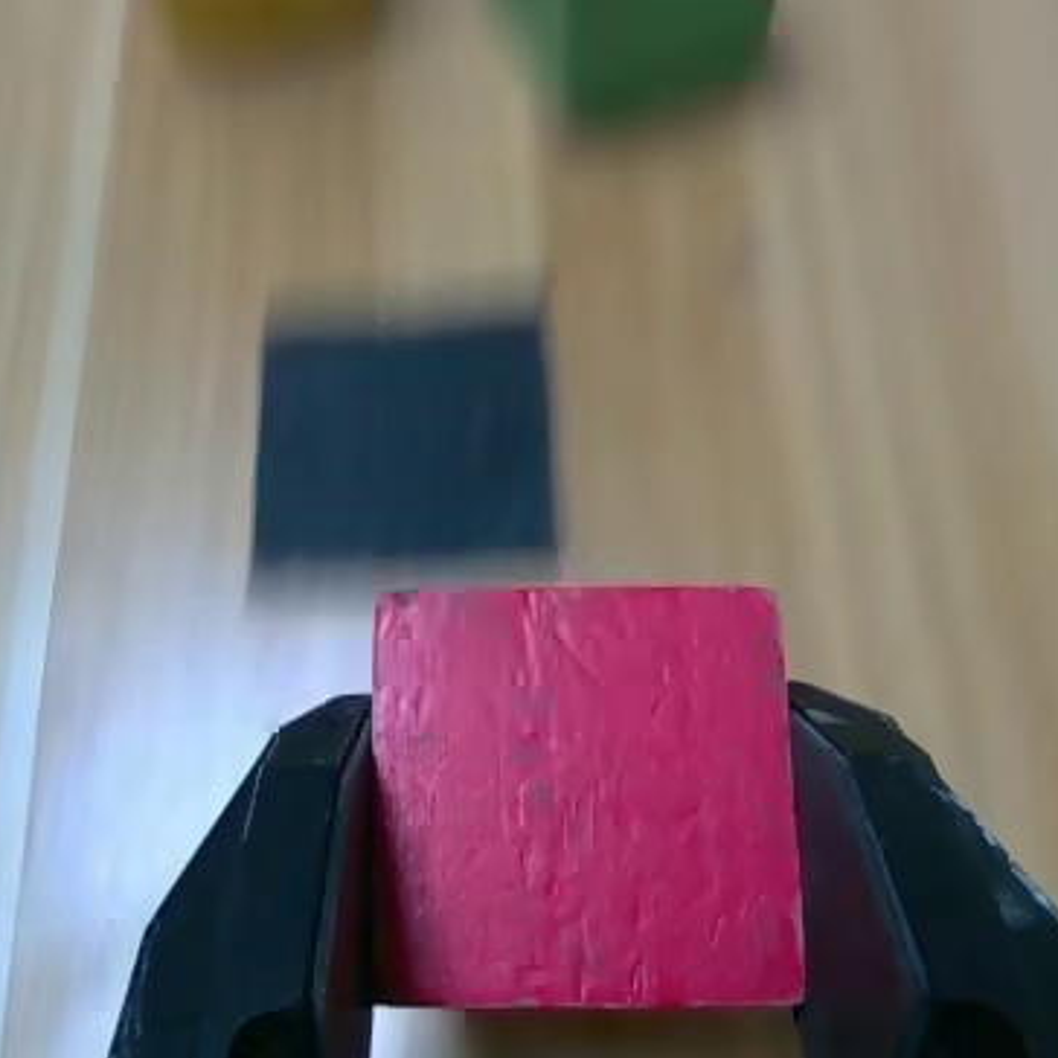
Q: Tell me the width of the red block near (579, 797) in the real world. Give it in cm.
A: 4.0
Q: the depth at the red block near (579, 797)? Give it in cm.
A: 11.1
